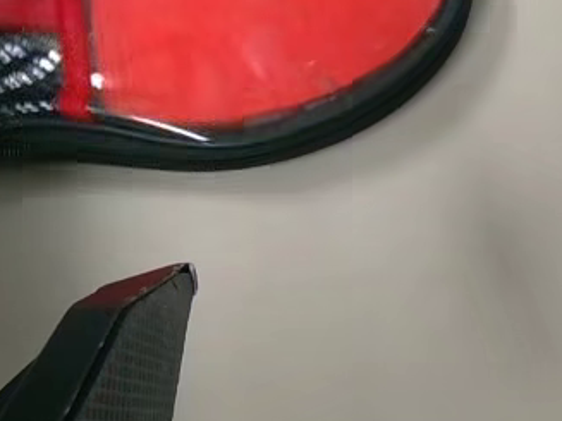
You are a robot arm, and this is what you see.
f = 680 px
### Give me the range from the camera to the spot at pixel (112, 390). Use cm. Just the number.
7.2

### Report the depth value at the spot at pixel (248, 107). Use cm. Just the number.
23.3

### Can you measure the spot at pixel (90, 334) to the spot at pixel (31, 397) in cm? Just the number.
1.0

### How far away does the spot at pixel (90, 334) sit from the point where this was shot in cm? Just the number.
7.4

